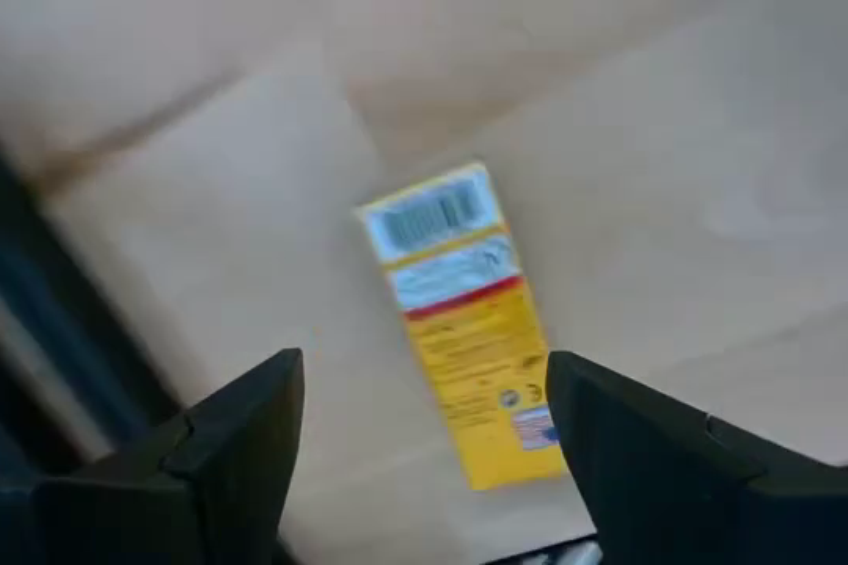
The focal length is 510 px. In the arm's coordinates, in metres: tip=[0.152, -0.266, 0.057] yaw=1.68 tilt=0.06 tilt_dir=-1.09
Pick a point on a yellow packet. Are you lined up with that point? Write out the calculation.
Yellow packet: pixel (467, 322)
Going straight down, the gripper lands at: (419, 312)
Error right in the picture ≈ 0.013 m
Error up in the picture ≈ -0.002 m
Picture right, in the arm's axes = (cos(yaw), sin(yaw)) = (cos(1.68), sin(1.68)) = (-0.109, 0.994)
Picture up, in the arm's axes = (-sin(yaw), cos(yaw)) = (-0.994, -0.109)
Move = error right × picture right + error up × picture up = 0.013 × (-0.109, 0.994) + (-0.002) × (-0.994, -0.109) = (0.001, 0.013) m
Goal = tip + move = (0.152, -0.266) + (0.001, 0.013) = (0.153, -0.253) m
Distance to move = √(0.001² + 0.013²) = 0.013 m
Lined up (within 0.02 m)? 0.013 < 0.02, so yes
